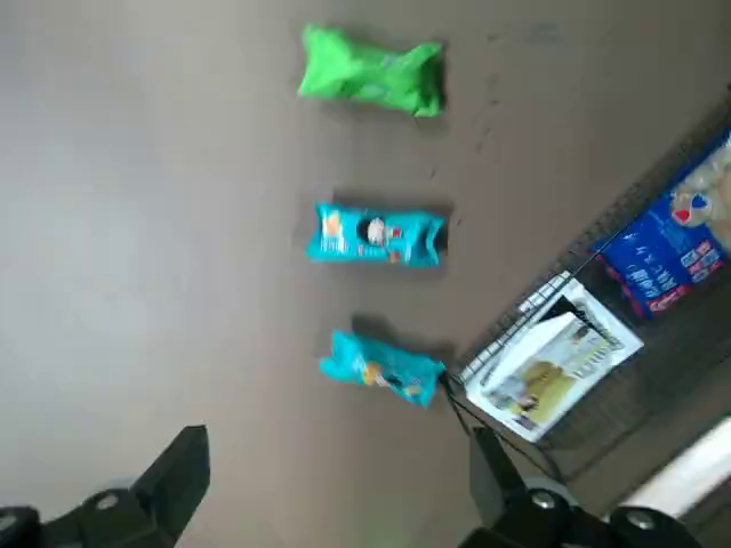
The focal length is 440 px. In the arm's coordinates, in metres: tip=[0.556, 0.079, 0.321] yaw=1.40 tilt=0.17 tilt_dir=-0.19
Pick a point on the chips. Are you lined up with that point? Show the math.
Chips: pixel (377, 239)
Spot straight below the gripper: (359, 252)
Error right in the picture ≈ 0.017 m
Error up in the picture ≈ 0.012 m
Picture right, in the arm's axes = (cos(yaw), sin(yaw)) = (cos(1.40), sin(1.40)) = (0.170, 0.985)
Picture up, in the arm's axes = (-sin(yaw), cos(yaw)) = (-0.985, 0.170)
Move = error right × picture right + error up × picture up = 0.017 × (0.170, 0.985) + 0.012 × (-0.985, 0.170) = (-0.009, 0.019) m
Target = tip + move = (0.556, 0.079) + (-0.009, 0.019) = (0.547, 0.098) m
Length of the move = √((-0.009)² + 0.019²) = 0.021 m
Lined up (within 0.02 m)? 0.021 ≥ 0.02, so no
